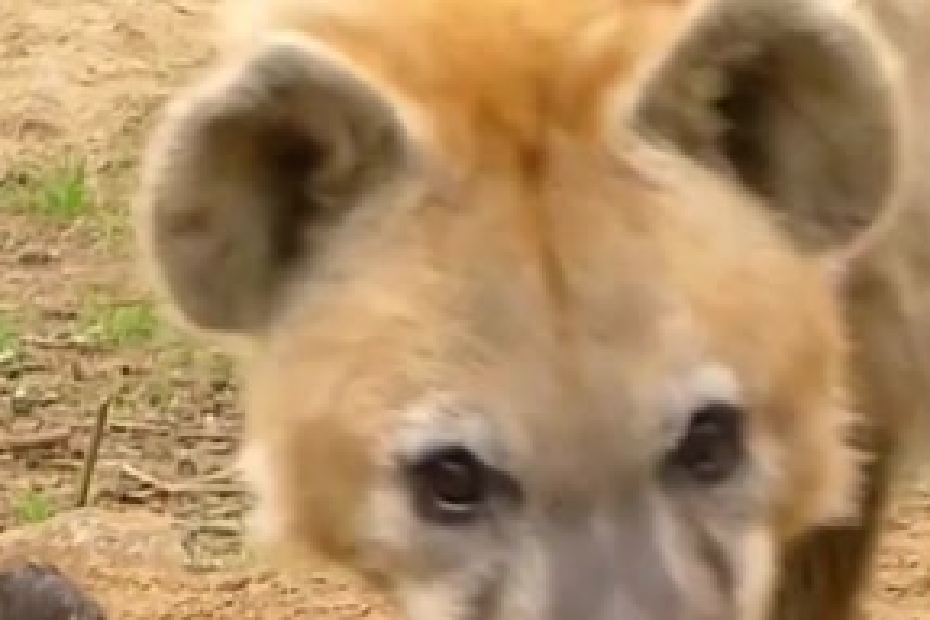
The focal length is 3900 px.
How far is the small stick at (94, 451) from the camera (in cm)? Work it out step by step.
Edge pixels: (107, 396), (79, 508)
Real size ≈ 21.7 cm
Size in the image = √((107 − 79)² + (508 − 396)²) = 115 px
Depth = focal length × real size ÷ size in the image = 3900 × 21.7 ÷ 115 = 735.9 cm
